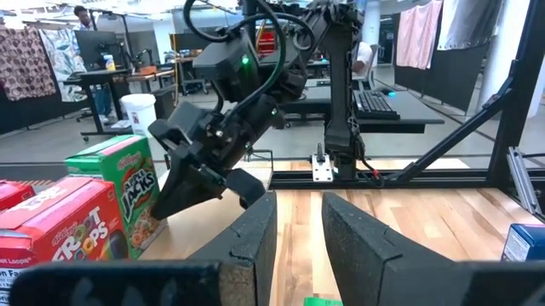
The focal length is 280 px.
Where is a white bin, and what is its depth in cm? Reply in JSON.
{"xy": [139, 102], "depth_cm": 374.4}
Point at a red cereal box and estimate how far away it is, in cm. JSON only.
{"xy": [15, 191], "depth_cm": 19.7}
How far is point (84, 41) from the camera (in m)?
3.492
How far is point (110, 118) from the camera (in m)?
4.164
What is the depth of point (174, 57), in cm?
533.5
